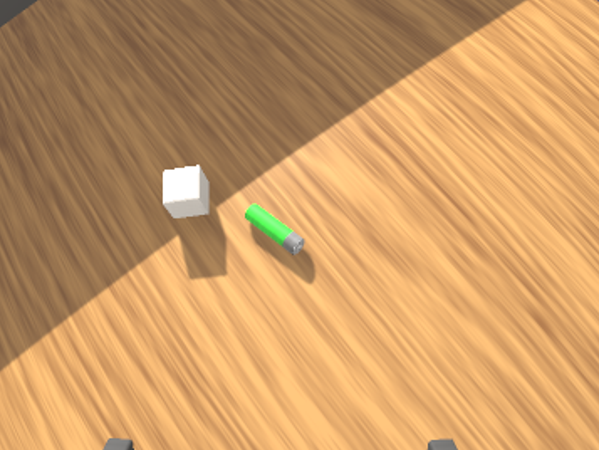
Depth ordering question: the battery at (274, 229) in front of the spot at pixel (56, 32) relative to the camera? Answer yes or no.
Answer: yes
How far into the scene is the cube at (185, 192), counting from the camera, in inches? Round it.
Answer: roughly 16 inches
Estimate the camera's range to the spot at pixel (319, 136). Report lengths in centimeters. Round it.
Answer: roughly 45 centimeters
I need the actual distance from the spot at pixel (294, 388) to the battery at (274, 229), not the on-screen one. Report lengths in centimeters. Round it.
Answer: roughly 12 centimeters
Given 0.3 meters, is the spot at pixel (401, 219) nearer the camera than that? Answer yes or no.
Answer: no
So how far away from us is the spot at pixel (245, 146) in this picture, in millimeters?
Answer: roughly 452 millimeters
